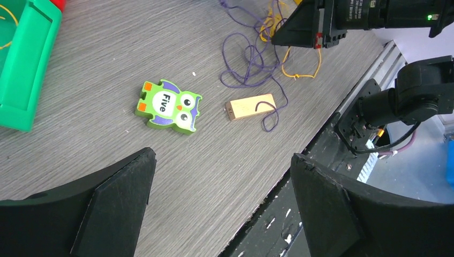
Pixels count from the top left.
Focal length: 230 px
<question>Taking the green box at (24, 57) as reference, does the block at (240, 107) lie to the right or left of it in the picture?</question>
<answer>right</answer>
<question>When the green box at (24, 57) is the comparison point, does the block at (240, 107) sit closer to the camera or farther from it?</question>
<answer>farther</answer>
